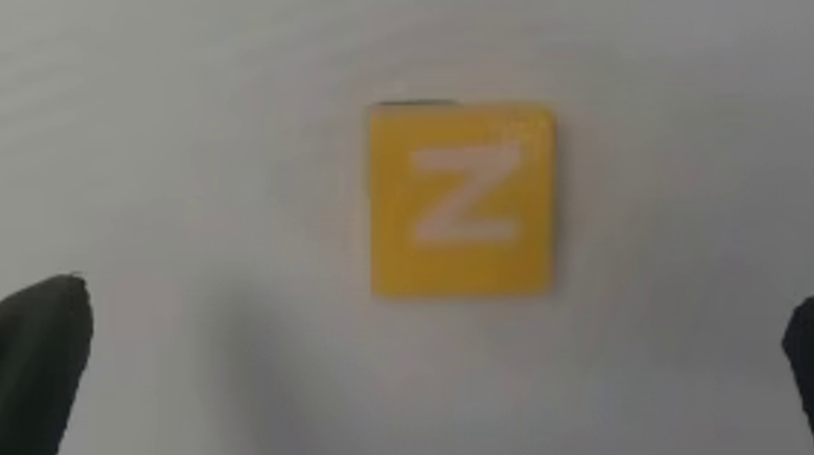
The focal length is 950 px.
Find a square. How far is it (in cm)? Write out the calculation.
Pixel: (459, 158)
Edges: (460, 106), (460, 296)
Size in pixels = 296 - 106 = 190 px
Real size ~ 3.0 cm
Distance from the camera = focal length * real size / size in pixels = 950 * 3.0 / 190 = 15.0 cm
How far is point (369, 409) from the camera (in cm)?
18.1
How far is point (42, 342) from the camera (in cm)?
11.2
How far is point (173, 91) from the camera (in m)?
0.159
